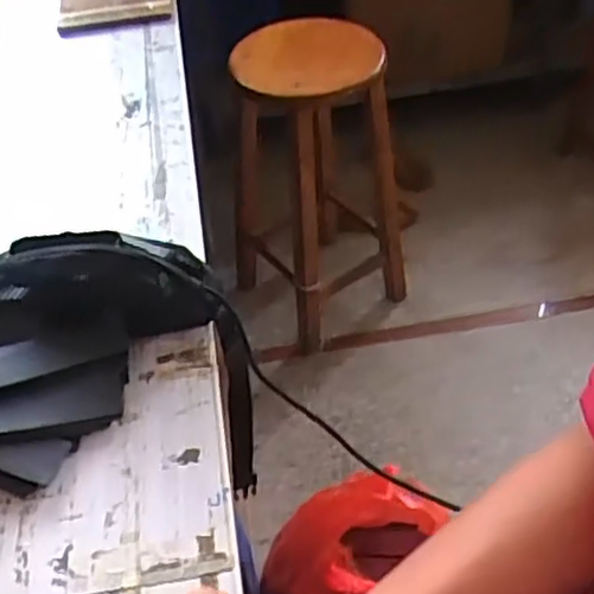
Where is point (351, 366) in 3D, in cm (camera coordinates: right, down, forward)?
(11.7, 15.1, 169.2)

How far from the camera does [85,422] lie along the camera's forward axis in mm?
676

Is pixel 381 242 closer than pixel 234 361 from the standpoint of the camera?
No

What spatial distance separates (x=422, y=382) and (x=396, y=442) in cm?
14.5

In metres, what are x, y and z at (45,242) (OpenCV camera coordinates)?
(-0.234, -0.051, 0.725)

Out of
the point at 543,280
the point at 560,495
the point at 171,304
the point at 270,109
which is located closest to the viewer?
the point at 560,495

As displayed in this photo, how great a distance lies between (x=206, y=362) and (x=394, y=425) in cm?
97.3

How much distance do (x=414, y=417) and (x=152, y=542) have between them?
111.2cm

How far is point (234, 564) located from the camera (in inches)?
23.11

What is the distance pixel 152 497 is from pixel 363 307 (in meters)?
1.158

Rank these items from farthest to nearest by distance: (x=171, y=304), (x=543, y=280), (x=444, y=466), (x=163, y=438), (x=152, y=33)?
(x=543, y=280)
(x=444, y=466)
(x=152, y=33)
(x=171, y=304)
(x=163, y=438)

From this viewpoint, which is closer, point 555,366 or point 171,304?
point 171,304

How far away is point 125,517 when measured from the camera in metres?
0.623

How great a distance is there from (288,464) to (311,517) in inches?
19.04

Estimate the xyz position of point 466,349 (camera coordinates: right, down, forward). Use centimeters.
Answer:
(37.1, 11.4, 172.4)

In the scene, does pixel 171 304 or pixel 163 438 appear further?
pixel 171 304

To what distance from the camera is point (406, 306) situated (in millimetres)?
1794

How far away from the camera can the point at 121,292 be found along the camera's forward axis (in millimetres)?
725

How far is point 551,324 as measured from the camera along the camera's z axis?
5.703 ft

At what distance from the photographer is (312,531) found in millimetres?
1124

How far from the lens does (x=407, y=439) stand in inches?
64.22

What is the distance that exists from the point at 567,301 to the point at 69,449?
1.362 m

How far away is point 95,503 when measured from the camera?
63.3 centimetres
